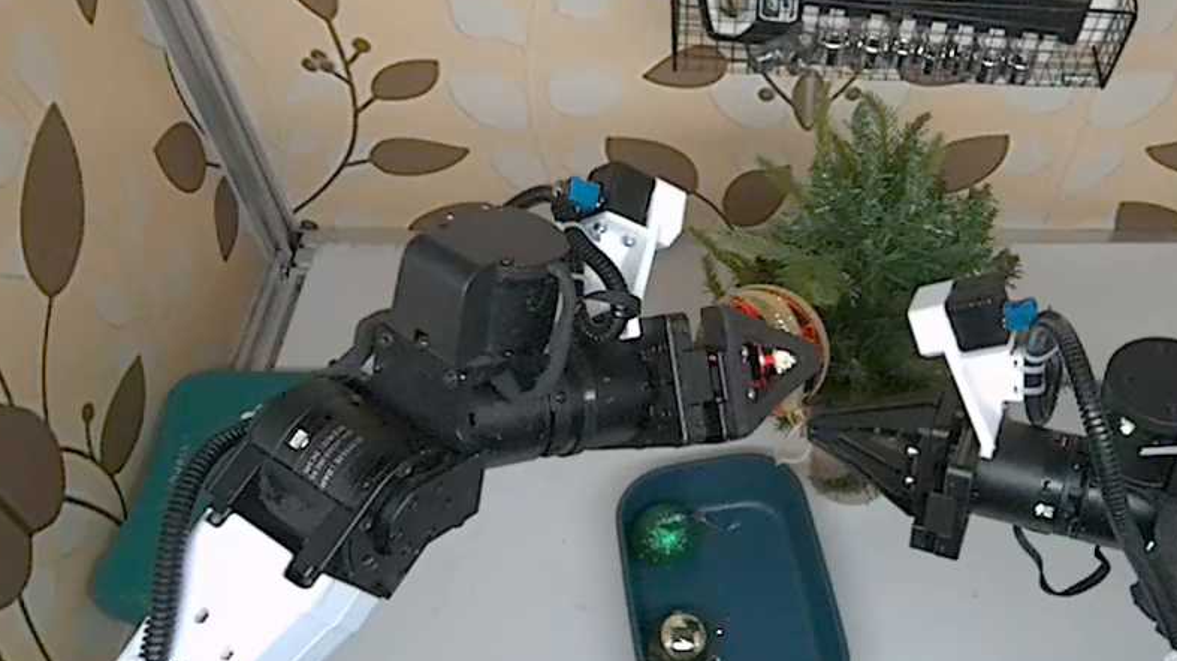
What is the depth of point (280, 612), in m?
0.409
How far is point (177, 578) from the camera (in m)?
0.416
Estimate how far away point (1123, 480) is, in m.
0.549
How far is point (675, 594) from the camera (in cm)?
94.7
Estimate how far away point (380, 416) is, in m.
0.456
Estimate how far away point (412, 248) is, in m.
0.445
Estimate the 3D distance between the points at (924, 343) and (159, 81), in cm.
86.0
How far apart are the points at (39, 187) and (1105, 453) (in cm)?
81.4
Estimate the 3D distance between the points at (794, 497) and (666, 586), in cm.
13.5
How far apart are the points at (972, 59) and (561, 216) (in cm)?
48.2
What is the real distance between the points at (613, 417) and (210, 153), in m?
0.814
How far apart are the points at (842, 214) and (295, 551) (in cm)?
46.8
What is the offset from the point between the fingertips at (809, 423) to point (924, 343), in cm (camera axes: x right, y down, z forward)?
5.6, -4.7, -7.2
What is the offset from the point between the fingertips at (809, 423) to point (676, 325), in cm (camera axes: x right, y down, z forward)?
-7.2, -5.6, -12.1
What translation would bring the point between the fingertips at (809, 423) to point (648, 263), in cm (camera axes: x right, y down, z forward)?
-8.8, -8.8, -9.1
